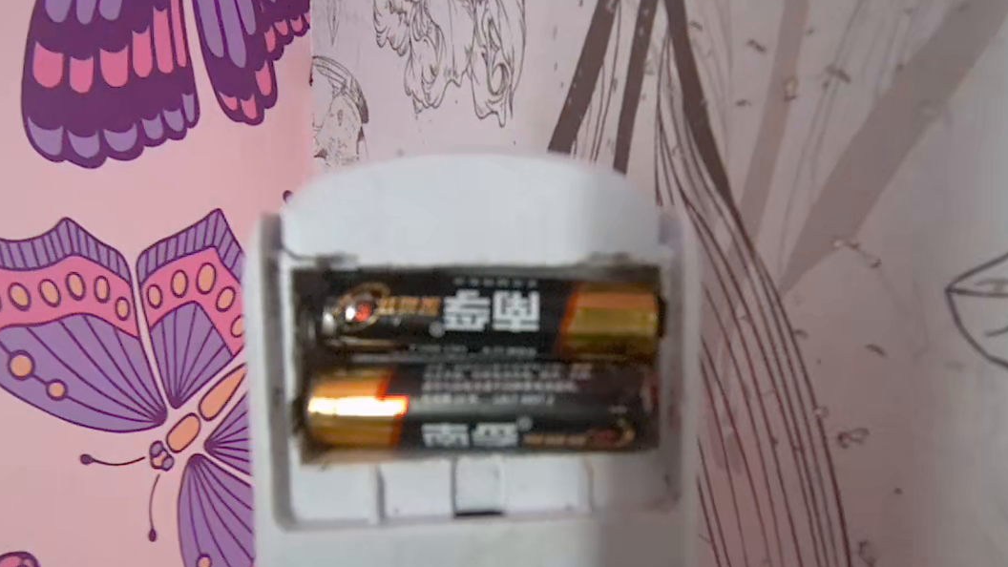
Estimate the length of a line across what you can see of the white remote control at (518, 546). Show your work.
Physical span: about 5.4 cm
Edges: (257, 546), (692, 546)
Span in pixels = 692 - 257 = 435 px
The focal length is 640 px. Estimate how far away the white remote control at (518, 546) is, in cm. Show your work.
Distance from the camera = focal length * physical span / span in pixels = 640 * 5.4 / 435 = 7.9 cm
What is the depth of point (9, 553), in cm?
39.0
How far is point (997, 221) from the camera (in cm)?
10.1
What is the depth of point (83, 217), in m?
0.38
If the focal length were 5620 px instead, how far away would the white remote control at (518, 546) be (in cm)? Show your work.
Distance from the camera = focal length * physical span / span in pixels = 5620 * 5.4 / 435 = 69.8 cm
